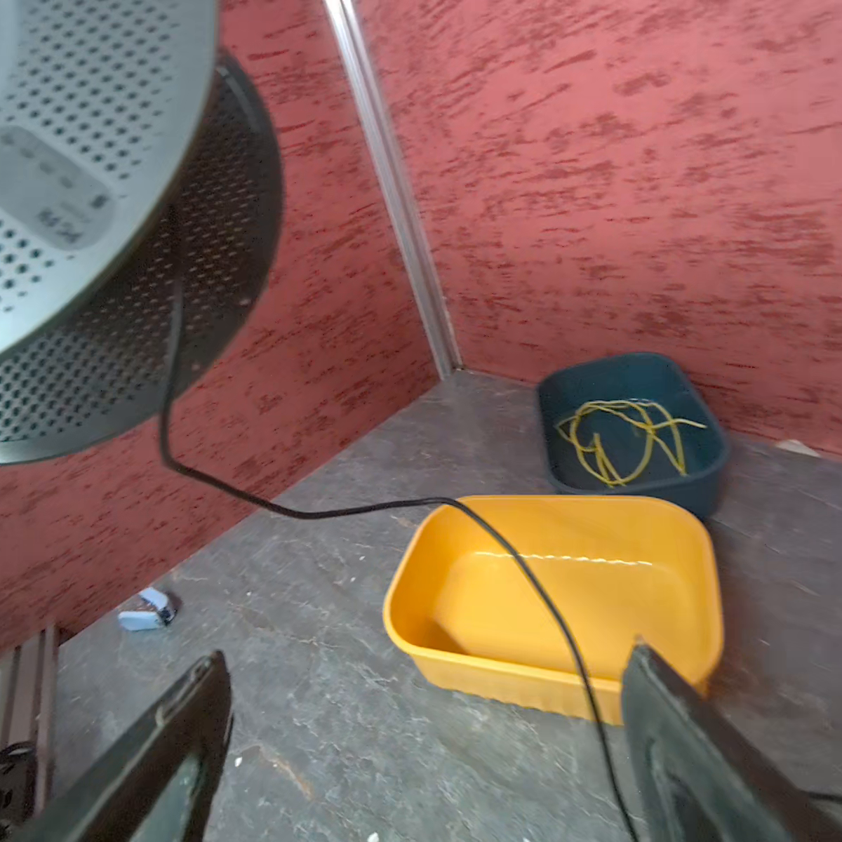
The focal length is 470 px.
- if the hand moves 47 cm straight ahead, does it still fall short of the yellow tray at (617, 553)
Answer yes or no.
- No.
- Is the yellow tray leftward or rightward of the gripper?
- Right.
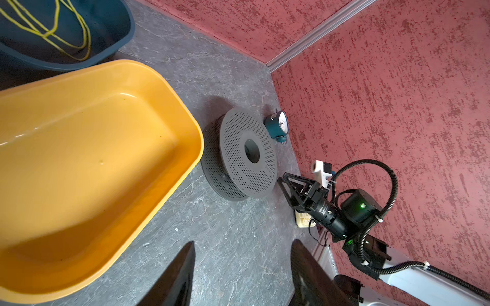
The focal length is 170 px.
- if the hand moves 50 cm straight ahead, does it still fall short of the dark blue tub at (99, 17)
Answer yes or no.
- No.
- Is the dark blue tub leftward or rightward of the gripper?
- Left.
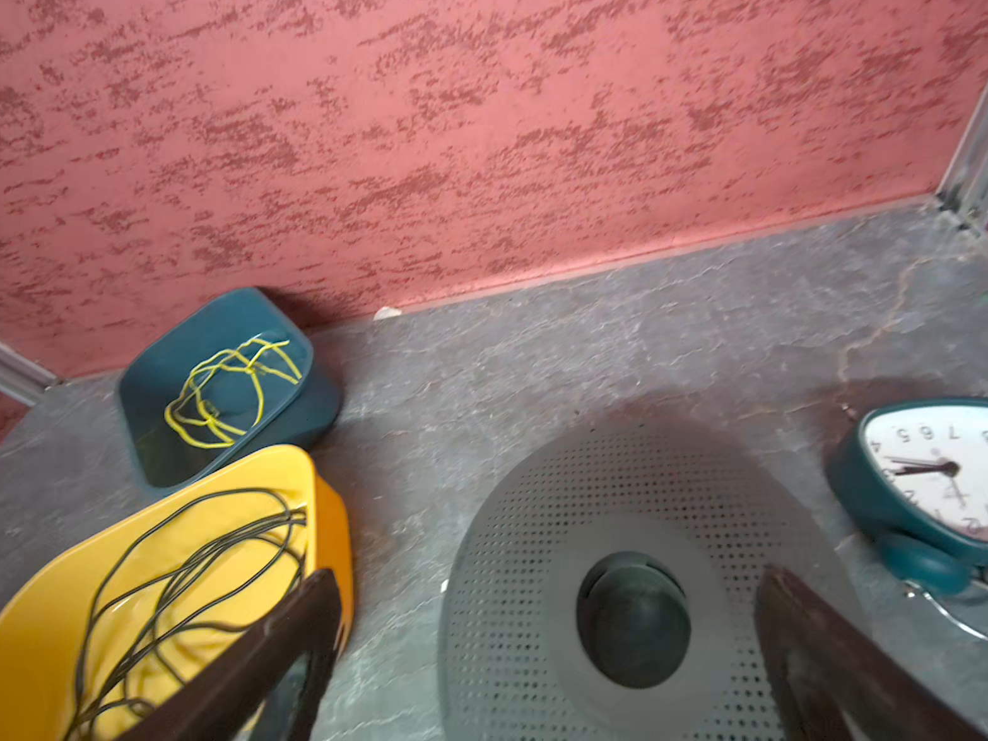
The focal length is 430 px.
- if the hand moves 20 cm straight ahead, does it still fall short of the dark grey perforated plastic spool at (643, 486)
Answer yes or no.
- No.
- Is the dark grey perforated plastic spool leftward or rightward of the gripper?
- Right.
